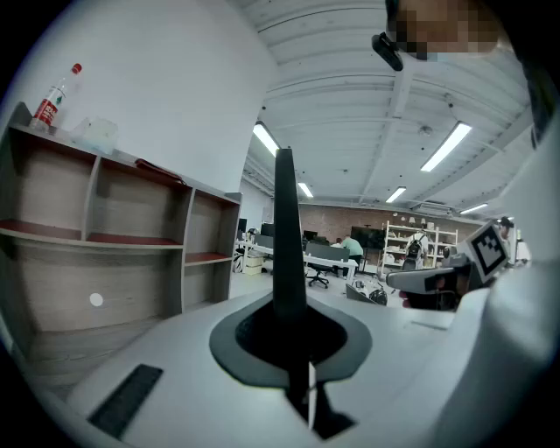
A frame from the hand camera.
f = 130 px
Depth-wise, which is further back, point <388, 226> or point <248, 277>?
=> point <388, 226>
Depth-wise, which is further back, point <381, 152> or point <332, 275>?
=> point <332, 275>
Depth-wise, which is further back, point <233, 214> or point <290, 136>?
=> point <290, 136>
